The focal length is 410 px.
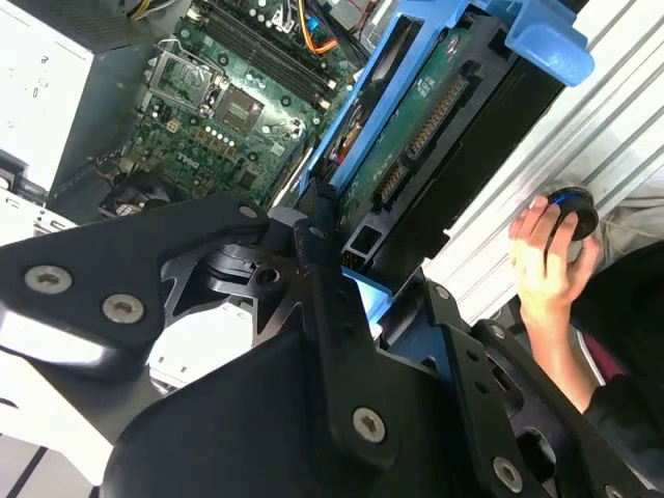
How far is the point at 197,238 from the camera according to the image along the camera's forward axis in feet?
0.298

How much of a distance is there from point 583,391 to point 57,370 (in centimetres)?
77.5

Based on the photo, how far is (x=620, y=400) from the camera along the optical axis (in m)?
0.651

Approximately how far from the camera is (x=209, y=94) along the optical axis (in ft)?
1.426

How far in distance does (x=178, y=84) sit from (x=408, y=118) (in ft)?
1.262

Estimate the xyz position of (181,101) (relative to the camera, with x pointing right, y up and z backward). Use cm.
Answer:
(-15.9, 15.6, -43.7)

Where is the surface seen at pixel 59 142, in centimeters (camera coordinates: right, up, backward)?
(-21.6, 8.4, -32.6)

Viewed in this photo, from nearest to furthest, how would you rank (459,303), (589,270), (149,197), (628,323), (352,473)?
(352,473) → (149,197) → (589,270) → (459,303) → (628,323)

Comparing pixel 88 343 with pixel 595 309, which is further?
pixel 595 309

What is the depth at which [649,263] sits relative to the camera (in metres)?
0.741

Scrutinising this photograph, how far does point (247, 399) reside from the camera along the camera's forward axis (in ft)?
0.217

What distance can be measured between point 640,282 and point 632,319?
7.0cm

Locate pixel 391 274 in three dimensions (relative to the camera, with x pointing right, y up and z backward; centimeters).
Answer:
(1.9, -0.8, -12.8)

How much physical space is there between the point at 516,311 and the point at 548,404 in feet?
2.131

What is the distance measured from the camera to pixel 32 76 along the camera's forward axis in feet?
0.982

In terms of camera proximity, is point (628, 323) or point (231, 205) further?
point (628, 323)

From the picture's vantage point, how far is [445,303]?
120 mm

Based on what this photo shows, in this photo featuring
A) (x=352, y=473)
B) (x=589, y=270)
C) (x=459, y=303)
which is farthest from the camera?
(x=459, y=303)

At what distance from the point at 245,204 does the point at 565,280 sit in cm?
48.6

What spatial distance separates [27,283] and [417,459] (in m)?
0.068

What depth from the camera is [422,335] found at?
11.1cm

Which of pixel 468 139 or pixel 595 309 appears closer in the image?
pixel 468 139

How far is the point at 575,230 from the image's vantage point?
1.562 feet
